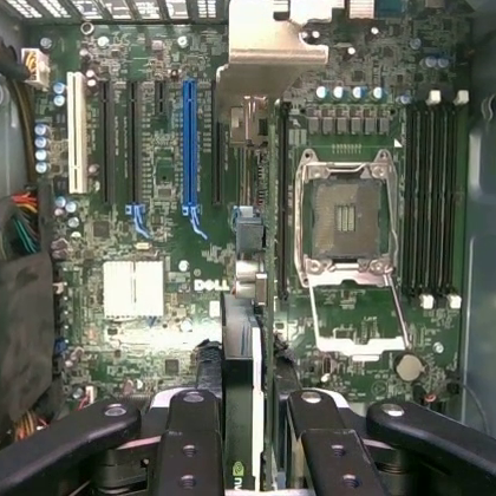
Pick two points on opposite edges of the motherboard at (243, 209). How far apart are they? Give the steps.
Physical size ~ 30.4 cm
Edges: (55, 220), (463, 197)
Apparent size = sqrt((463 - 55)**2 + (220 - 197)**2) = 409 px
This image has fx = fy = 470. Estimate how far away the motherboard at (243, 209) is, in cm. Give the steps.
Distance from the camera = focal length * physical size / apparent size = 470 * 30.4 / 409 = 34.9 cm
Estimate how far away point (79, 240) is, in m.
0.348
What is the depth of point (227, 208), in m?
0.346
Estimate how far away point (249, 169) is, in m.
0.343
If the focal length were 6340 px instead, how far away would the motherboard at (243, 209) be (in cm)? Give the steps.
Distance from the camera = focal length * physical size / apparent size = 6340 * 30.4 / 409 = 471.2 cm
